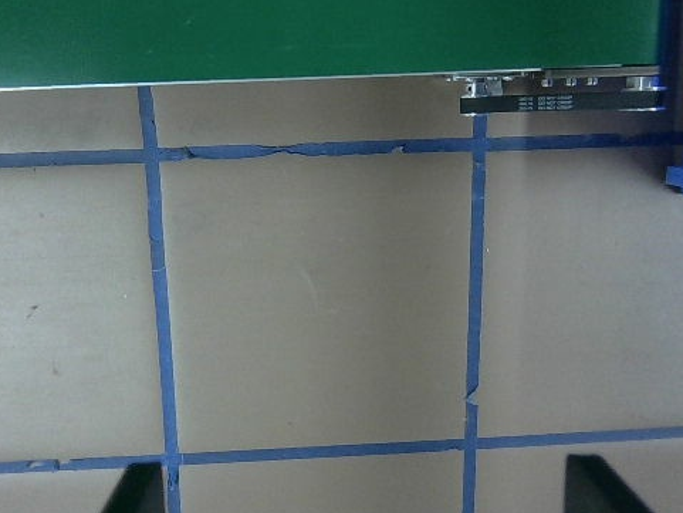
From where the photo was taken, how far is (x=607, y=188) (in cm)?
50.3

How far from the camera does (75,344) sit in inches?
19.42

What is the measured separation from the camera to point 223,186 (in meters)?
0.475

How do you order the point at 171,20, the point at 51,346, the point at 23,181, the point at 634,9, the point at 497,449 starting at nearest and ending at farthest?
the point at 171,20 < the point at 634,9 < the point at 23,181 < the point at 51,346 < the point at 497,449

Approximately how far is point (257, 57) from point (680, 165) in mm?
329

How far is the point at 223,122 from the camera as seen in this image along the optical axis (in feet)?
1.523

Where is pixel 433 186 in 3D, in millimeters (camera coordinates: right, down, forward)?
(68, -52, 490)

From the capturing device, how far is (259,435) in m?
0.525

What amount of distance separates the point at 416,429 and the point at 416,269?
0.133 metres

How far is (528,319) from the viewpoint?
523mm

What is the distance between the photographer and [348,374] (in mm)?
520

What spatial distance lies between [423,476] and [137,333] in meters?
0.257

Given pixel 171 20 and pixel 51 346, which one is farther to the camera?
pixel 51 346

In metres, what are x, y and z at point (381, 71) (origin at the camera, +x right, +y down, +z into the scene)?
(0.024, -0.111, 0.395)

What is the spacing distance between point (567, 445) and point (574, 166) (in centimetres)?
22.7

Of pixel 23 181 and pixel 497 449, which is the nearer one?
pixel 23 181

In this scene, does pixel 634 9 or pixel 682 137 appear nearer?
pixel 634 9

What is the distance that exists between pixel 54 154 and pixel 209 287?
146 mm

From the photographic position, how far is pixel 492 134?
0.485 metres

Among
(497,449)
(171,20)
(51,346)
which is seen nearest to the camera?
(171,20)

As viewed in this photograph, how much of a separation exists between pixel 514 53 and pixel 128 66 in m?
0.231

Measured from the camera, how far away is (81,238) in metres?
0.475

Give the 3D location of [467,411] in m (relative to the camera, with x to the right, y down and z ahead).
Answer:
(0.100, 0.123, 0.537)
